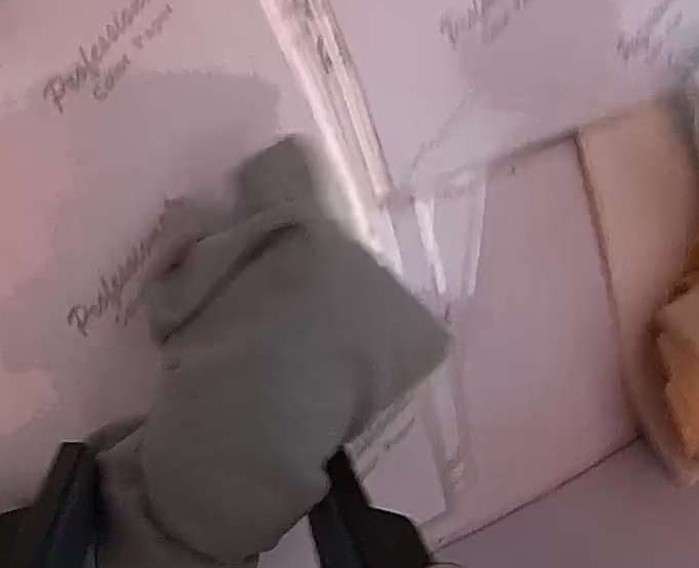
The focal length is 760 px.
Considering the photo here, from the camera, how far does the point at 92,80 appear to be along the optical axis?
0.14m

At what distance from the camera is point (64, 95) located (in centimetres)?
13.8

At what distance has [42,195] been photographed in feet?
0.46

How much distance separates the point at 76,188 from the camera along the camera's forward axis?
0.469ft

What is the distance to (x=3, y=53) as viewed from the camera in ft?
0.43

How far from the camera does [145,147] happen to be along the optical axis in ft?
0.48

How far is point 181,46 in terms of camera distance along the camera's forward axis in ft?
0.47
